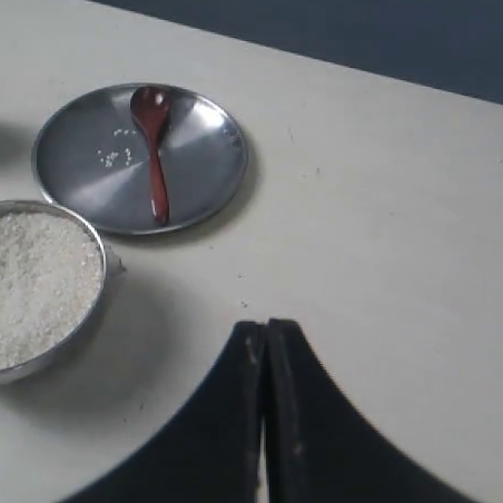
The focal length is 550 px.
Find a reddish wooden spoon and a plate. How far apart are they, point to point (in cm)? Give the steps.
Reddish wooden spoon: at (147, 105), depth ≈ 57.1 cm
Plate: at (90, 151), depth ≈ 53.7 cm
Offset across the image ≈ 7.1 cm
Depth offset = 57.1 - 53.7 = 3.4 cm
Total distance = sqrt(offset across the image^2 + depth offset^2) = sqrt(7.1^2 + 3.4^2) = 7.9 cm
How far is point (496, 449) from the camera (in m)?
0.40
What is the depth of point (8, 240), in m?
0.41
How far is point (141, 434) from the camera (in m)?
0.39
